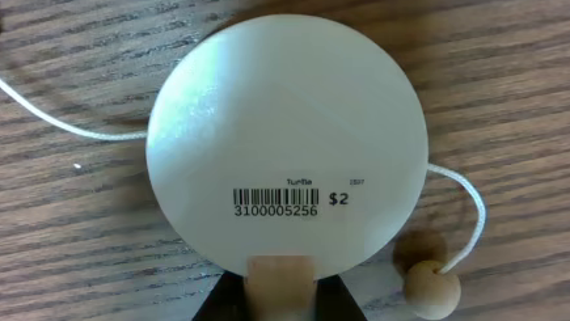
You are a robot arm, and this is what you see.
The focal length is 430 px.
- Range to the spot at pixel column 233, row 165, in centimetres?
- 7.3 centimetres
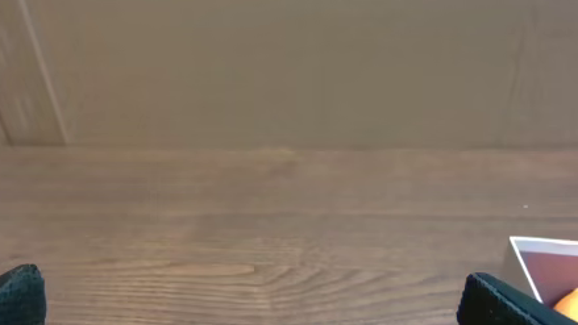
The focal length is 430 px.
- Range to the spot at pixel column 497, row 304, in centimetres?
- 8.7 centimetres
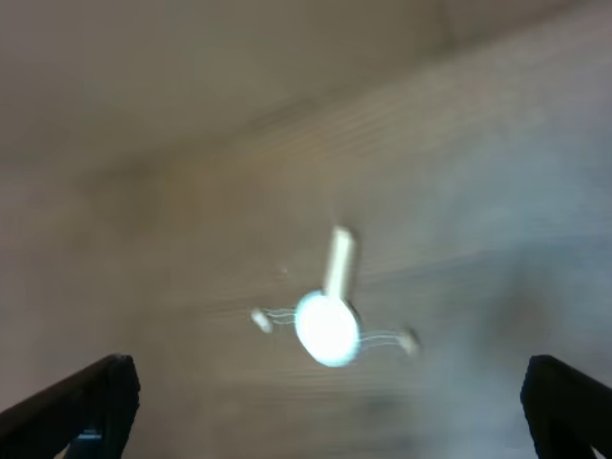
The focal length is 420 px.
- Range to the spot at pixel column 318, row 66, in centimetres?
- 32.0 centimetres
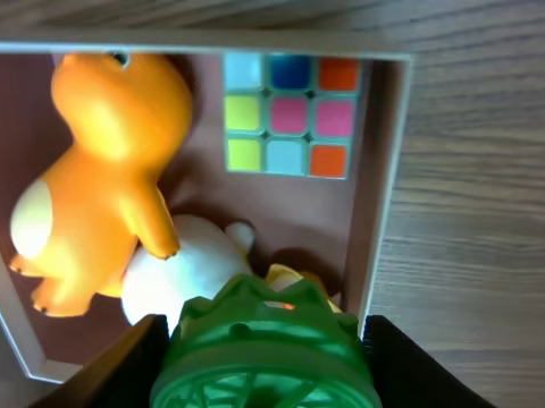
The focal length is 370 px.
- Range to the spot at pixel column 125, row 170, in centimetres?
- 17.6 centimetres
